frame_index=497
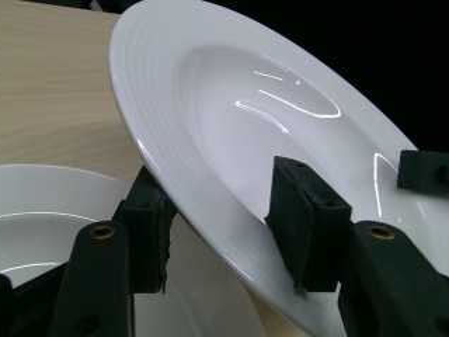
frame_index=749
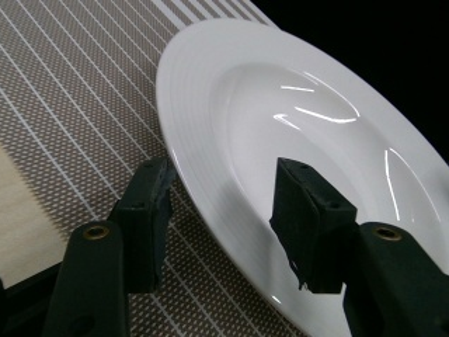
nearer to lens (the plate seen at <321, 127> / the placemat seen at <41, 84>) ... the placemat
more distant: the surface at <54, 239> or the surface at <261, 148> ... the surface at <261, 148>
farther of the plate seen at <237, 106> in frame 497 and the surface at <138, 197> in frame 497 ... the plate seen at <237, 106> in frame 497
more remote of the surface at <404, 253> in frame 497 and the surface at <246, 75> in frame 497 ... the surface at <246, 75> in frame 497
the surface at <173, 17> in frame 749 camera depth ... 233mm
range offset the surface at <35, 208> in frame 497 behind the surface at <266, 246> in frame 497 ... 63mm
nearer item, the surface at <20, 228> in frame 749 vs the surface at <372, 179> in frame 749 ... the surface at <20, 228> in frame 749
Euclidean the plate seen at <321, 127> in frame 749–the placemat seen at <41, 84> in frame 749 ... 177mm
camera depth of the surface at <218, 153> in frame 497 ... 159mm
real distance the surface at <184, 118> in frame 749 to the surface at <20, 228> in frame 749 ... 71mm
